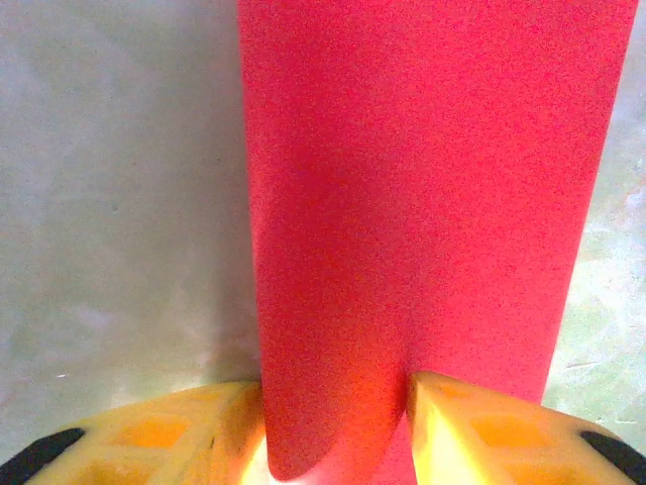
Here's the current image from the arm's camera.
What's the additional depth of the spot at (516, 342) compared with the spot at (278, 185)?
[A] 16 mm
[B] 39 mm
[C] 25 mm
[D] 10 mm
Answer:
B
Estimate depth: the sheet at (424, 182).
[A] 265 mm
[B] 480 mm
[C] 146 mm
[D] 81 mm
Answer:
D
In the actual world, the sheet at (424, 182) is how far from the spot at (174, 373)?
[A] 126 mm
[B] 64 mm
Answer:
B
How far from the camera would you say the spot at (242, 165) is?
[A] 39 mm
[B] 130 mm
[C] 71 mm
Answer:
C
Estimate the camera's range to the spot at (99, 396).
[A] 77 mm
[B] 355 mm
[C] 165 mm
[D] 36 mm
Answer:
A
